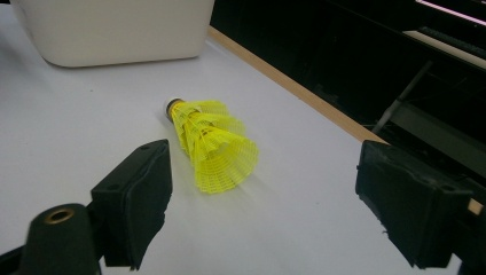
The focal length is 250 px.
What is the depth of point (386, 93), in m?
1.495
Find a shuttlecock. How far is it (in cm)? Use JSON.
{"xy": [212, 147], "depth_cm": 22.0}
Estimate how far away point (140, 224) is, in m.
0.071
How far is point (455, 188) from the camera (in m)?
0.064
